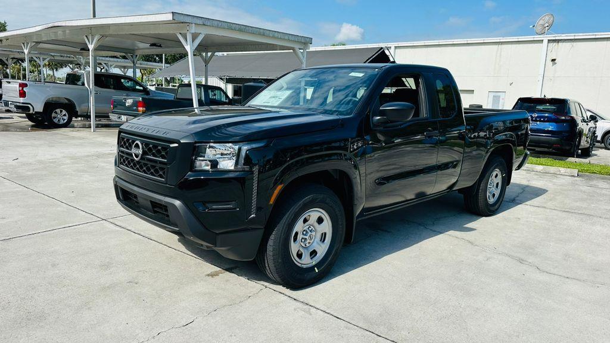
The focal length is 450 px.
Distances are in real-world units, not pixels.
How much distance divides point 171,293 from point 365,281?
160 centimetres

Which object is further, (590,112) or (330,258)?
(590,112)

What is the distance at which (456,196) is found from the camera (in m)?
7.40

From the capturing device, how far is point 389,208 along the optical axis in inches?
180

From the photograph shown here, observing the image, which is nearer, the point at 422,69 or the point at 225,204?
the point at 225,204

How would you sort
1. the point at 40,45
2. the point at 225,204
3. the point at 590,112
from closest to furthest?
the point at 225,204, the point at 590,112, the point at 40,45

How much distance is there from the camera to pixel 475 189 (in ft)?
19.6

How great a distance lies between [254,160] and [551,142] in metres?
11.6

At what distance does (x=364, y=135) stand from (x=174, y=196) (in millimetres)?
1750

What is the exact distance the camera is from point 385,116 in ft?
13.4

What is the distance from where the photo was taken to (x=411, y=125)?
4.59 meters

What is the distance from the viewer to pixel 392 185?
445 cm

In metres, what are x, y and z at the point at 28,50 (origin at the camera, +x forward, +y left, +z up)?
(20.00, 12.28, 5.39)

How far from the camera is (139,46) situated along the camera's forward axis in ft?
65.5

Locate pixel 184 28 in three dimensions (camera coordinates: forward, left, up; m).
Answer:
(12.38, 3.32, 3.94)

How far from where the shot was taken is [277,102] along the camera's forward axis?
4.81 meters

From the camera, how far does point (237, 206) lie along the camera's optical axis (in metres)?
3.21

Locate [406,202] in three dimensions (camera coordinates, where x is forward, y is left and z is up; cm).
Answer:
(479, -108, -33)

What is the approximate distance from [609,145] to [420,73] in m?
16.1

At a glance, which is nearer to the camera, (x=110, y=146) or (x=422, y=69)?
(x=422, y=69)

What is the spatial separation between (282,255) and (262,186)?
0.60 metres

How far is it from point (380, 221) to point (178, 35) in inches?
358

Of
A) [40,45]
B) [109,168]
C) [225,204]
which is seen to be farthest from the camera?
[40,45]
